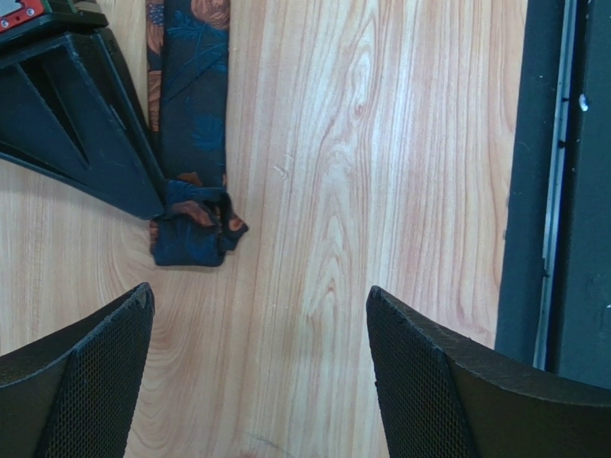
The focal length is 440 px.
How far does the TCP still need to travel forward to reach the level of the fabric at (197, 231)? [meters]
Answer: 0.051 m
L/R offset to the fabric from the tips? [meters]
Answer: 0.029 m to the left
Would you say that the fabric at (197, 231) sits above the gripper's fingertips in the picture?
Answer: yes
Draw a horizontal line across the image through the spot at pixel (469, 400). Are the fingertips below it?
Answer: no
